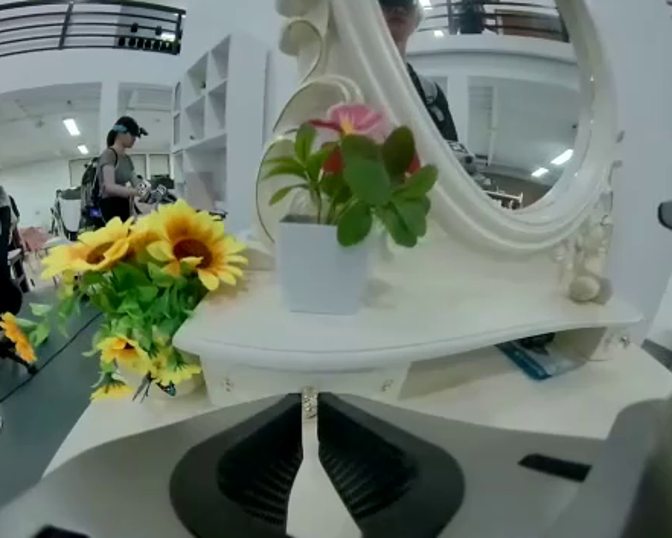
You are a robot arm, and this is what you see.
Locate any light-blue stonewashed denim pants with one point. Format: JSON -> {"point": null}
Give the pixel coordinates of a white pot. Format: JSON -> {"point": [325, 264]}
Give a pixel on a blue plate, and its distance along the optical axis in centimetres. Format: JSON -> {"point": null, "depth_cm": null}
